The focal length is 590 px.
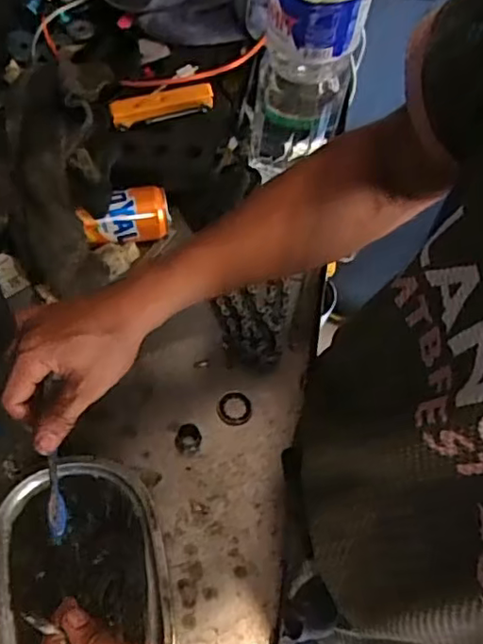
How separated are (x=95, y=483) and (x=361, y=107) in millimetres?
714

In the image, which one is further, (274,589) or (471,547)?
(274,589)

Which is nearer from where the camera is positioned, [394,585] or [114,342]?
[394,585]

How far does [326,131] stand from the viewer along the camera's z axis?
680 millimetres

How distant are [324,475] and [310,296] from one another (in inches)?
10.19

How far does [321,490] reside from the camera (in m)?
0.420

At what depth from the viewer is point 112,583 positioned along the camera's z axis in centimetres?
49.6

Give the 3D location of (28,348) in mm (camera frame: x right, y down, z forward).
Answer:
(-157, 21, 415)

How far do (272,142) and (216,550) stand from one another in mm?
465

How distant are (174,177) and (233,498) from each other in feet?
1.127

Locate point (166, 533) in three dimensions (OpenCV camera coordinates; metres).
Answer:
(-0.071, 0.196, 0.524)

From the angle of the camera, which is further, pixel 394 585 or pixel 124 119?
pixel 124 119

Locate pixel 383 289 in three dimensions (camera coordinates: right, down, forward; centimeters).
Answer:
(15.3, -3.2, 67.7)

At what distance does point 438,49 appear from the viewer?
0.360m

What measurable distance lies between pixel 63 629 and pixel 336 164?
0.388m

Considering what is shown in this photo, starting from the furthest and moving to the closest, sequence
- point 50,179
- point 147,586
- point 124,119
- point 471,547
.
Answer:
point 124,119 > point 50,179 > point 147,586 > point 471,547

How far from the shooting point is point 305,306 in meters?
0.635

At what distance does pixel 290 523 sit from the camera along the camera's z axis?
1.686 feet

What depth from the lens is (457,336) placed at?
0.926 feet

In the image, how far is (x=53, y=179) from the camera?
59.0 cm

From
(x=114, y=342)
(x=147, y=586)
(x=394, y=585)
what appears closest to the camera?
(x=394, y=585)

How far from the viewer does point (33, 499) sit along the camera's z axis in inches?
20.40

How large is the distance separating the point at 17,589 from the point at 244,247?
1.159ft
